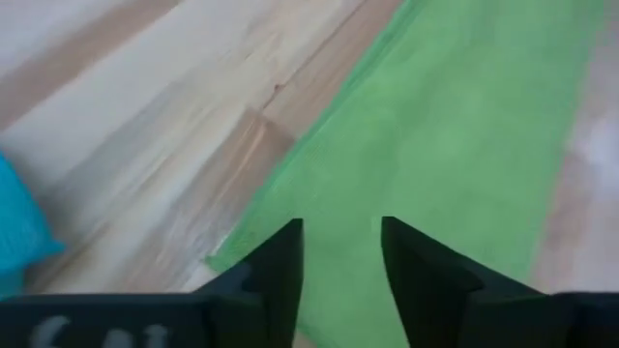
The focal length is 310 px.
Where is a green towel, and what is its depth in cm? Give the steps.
Location: (430, 149)
Edges: (344, 85), (540, 235)
Size in pixels = √((540 − 344)² + (235 − 85)²) = 247 px
Actual size ≈ 15.5 cm
Depth = focal length × actual size / size in pixels = 310 × 15.5 / 247 = 19.5 cm
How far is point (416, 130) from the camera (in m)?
0.206
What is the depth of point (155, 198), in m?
0.165
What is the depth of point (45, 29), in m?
0.194
